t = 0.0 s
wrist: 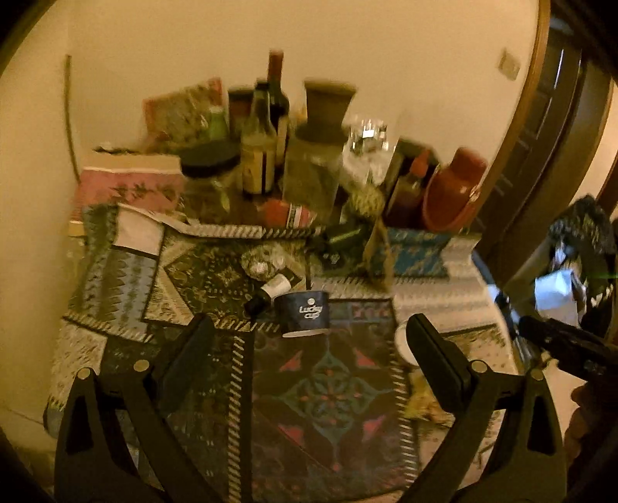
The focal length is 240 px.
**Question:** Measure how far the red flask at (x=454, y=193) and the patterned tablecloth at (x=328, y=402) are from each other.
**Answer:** The red flask at (x=454, y=193) and the patterned tablecloth at (x=328, y=402) sit about 14.9 inches from each other.

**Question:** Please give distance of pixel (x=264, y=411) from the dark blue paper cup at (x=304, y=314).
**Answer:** Pixel (x=264, y=411) and the dark blue paper cup at (x=304, y=314) sit about 4.8 inches from each other.

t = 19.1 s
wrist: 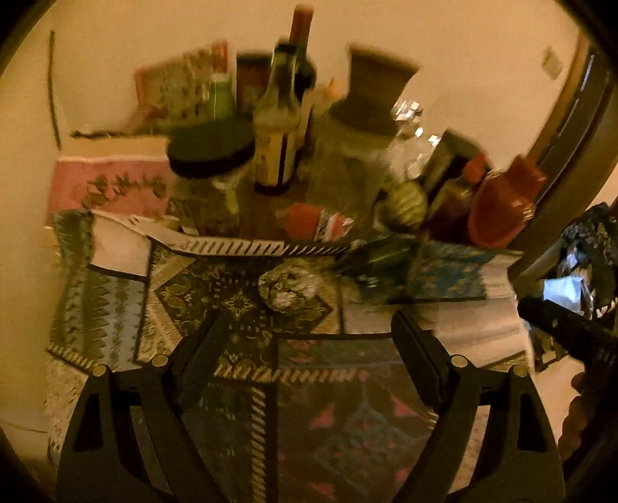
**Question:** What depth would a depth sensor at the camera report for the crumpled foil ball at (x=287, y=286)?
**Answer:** Seen from the camera, the crumpled foil ball at (x=287, y=286) lies at a depth of 9.8 inches.

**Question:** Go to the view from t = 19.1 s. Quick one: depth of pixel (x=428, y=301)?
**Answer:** In camera coordinates, pixel (x=428, y=301) has a depth of 11.6 inches.

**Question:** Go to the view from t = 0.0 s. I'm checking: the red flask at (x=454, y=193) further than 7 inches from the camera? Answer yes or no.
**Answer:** Yes

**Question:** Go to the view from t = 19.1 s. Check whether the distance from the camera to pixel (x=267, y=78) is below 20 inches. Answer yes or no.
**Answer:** Yes

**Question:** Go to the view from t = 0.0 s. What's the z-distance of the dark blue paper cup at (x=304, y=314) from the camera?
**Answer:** Along the camera's viewing axis, the dark blue paper cup at (x=304, y=314) is 9.8 inches out.

